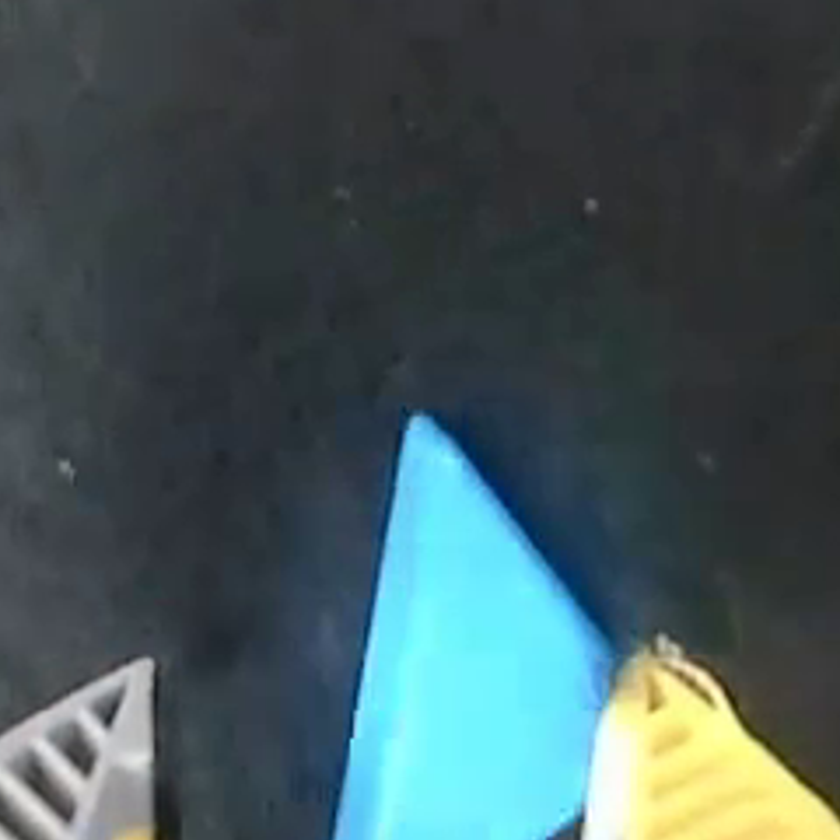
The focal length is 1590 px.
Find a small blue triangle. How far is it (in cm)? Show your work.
Position in the image: (484, 659)
Edge pixels: (360, 700), (594, 741)
Size in the image = sqrt((594 - 360)**2 + (741 - 700)**2) = 238 px
True size ~ 1.8 cm
Depth = focal length * true size / size in the image = 1590 * 1.8 / 238 = 12.0 cm
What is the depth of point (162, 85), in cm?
10.6
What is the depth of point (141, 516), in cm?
11.6
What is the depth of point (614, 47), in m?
0.107
